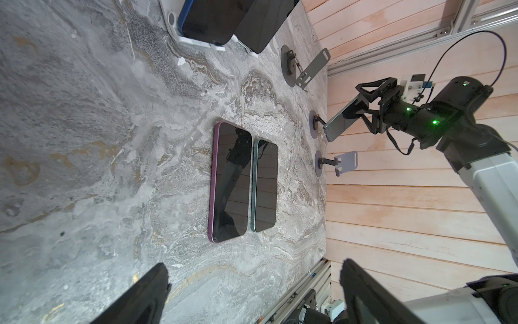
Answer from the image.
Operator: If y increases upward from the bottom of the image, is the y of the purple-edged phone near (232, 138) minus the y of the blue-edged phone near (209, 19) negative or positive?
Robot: negative
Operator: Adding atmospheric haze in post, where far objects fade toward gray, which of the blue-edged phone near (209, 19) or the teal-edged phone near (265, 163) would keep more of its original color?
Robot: the blue-edged phone
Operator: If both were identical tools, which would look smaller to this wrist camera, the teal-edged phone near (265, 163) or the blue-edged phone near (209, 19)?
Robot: the teal-edged phone
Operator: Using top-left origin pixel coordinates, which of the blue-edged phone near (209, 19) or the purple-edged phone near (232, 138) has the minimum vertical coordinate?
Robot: the blue-edged phone
